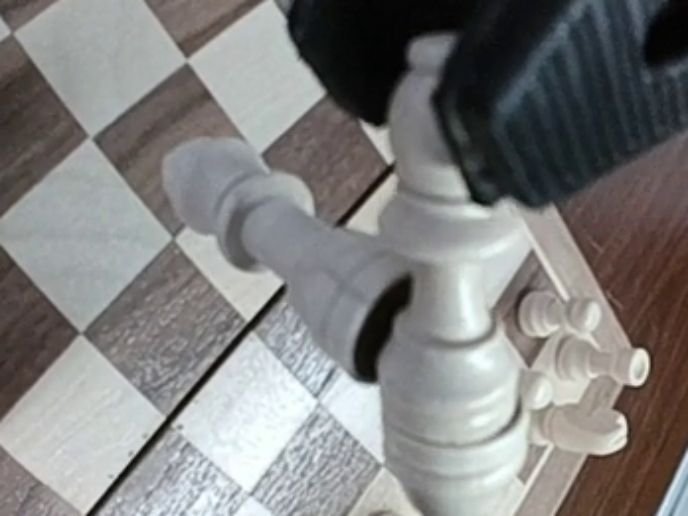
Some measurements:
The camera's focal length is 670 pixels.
[request] So how far away from us is point (171, 228) in this picture? Give it in metres.
[reply] Around 0.151 metres.
[request] How far away does point (44, 422) sit from the point where this was shot? Give it in metres.
[reply] Around 0.133 metres.
[request] how far point (171, 228) from point (174, 283)
Give it in metres.
[reply] Around 0.013 metres.
[request] Give me the direct distance from point (687, 180) to point (0, 145). Give it in metres.
[reply] Around 0.345 metres.
[request] Given 0.13 metres, is point (600, 234) nearer the camera than that?
[reply] No.
[request] Find which of point (382, 341) and point (174, 283) lies farther from the camera.
[reply] Point (174, 283).
[request] Can you tell me which is farther away, point (0, 145) or point (687, 180)?
[reply] Point (687, 180).
